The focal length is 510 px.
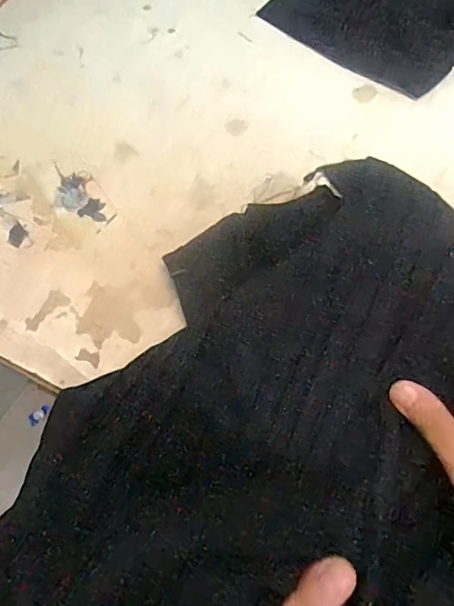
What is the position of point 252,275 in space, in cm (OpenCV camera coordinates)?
(1.8, -2.0, 36.3)

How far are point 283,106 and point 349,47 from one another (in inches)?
4.53

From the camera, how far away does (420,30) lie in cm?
51.1

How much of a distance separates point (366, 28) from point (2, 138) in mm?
391

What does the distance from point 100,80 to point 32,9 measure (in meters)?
0.170

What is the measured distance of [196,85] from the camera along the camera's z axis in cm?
49.8

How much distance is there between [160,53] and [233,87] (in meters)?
0.099

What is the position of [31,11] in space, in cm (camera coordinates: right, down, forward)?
(-23.1, -34.5, 57.4)

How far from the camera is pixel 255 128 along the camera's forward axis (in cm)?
46.7

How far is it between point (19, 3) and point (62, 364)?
1.583 feet

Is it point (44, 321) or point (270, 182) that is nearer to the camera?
point (44, 321)

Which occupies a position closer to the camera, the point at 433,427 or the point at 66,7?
the point at 433,427

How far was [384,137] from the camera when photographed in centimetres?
45.9

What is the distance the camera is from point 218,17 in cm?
55.0

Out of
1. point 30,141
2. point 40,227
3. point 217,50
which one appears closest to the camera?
point 40,227

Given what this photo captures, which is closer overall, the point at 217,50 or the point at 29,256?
the point at 29,256

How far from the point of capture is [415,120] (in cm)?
47.0

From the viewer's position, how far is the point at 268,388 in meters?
0.364

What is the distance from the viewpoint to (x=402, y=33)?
1.693 feet

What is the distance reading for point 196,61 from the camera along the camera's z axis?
0.516 m

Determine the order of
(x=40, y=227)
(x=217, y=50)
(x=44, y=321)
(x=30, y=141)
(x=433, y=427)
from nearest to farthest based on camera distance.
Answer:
(x=433, y=427) < (x=44, y=321) < (x=40, y=227) < (x=30, y=141) < (x=217, y=50)

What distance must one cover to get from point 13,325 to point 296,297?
0.209 metres

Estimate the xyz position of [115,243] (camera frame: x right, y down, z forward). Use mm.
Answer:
(-90, -48, 407)
